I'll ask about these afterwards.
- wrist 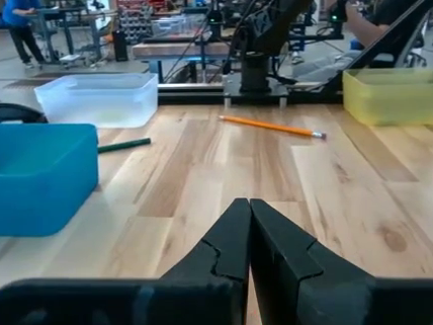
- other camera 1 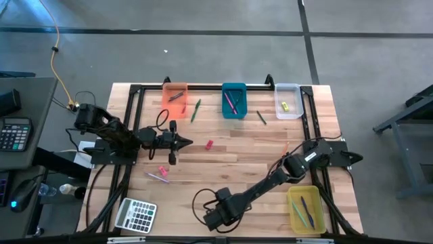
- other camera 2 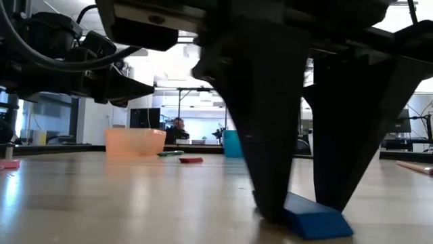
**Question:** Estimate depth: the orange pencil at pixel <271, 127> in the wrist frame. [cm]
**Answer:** 52.5

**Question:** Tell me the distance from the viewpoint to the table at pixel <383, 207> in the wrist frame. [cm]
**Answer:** 32.3

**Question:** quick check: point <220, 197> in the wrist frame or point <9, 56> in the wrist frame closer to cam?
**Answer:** point <220, 197> in the wrist frame

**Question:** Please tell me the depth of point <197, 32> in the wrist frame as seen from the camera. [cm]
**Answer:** 170.3

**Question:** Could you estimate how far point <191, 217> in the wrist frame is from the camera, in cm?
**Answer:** 32.2

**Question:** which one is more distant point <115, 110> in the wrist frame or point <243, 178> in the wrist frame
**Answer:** point <115, 110> in the wrist frame

